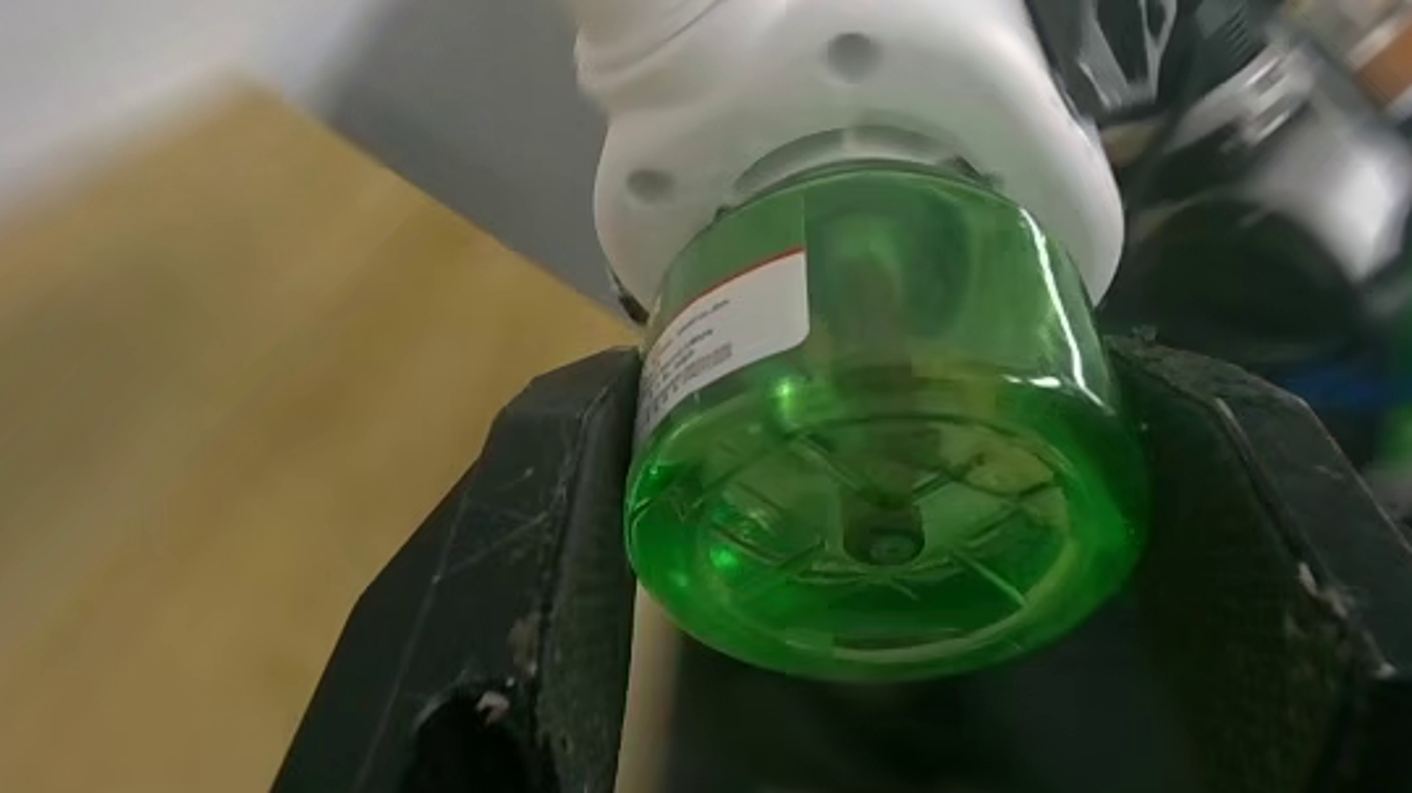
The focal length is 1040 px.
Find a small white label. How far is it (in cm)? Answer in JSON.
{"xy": [753, 317], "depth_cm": 8.4}
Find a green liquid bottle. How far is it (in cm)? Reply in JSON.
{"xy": [886, 477], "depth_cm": 8.1}
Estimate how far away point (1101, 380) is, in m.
0.08
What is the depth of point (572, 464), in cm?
7.5
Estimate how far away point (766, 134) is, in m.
0.10
